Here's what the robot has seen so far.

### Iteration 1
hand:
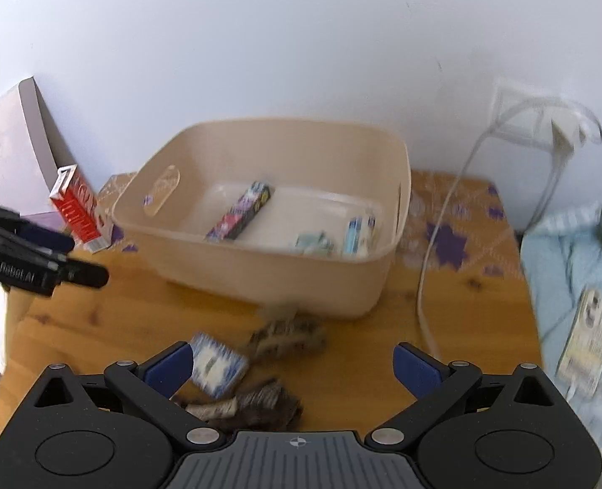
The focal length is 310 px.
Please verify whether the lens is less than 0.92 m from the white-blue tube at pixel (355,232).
Yes.
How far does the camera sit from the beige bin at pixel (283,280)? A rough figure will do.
The beige bin at pixel (283,280) is at a depth of 0.25 m.
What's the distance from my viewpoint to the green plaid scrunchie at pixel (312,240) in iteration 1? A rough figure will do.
The green plaid scrunchie at pixel (312,240) in iteration 1 sits 0.36 m from the camera.

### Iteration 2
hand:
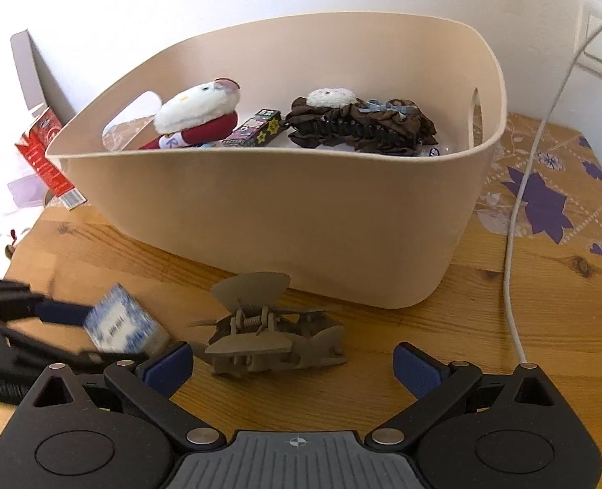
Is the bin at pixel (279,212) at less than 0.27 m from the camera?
Yes.
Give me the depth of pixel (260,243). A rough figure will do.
Pixel (260,243) appears at a camera distance of 0.15 m.
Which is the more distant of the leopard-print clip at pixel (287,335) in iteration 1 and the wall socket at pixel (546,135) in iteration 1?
Between the leopard-print clip at pixel (287,335) in iteration 1 and the wall socket at pixel (546,135) in iteration 1, the more distant from the lens is the wall socket.
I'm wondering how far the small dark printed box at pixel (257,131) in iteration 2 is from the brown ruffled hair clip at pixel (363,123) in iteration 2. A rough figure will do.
The vector from the brown ruffled hair clip at pixel (363,123) in iteration 2 to the small dark printed box at pixel (257,131) in iteration 2 has a length of 0.10 m.
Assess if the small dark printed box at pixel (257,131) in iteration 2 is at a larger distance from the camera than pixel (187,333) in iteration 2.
Yes.
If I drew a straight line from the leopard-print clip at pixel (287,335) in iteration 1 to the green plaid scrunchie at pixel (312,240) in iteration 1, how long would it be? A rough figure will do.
As the crow flies, the leopard-print clip at pixel (287,335) in iteration 1 to the green plaid scrunchie at pixel (312,240) in iteration 1 is 0.13 m.
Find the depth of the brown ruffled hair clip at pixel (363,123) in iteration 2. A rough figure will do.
The brown ruffled hair clip at pixel (363,123) in iteration 2 lies at roughly 0.25 m from the camera.
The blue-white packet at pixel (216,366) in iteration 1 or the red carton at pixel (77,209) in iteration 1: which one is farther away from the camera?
Out of the blue-white packet at pixel (216,366) in iteration 1 and the red carton at pixel (77,209) in iteration 1, the one further from the camera is the red carton.
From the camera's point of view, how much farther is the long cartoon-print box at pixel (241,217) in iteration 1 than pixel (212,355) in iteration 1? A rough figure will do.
Behind pixel (212,355) in iteration 1, at a greater camera distance, sits the long cartoon-print box at pixel (241,217) in iteration 1, by 0.11 m.
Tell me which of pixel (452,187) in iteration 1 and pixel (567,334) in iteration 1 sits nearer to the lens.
Of pixel (452,187) in iteration 1 and pixel (567,334) in iteration 1, the camera is closer to pixel (567,334) in iteration 1.
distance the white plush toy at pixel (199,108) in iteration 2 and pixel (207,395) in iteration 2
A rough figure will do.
As the crow flies, the white plush toy at pixel (199,108) in iteration 2 to pixel (207,395) in iteration 2 is 0.21 m.
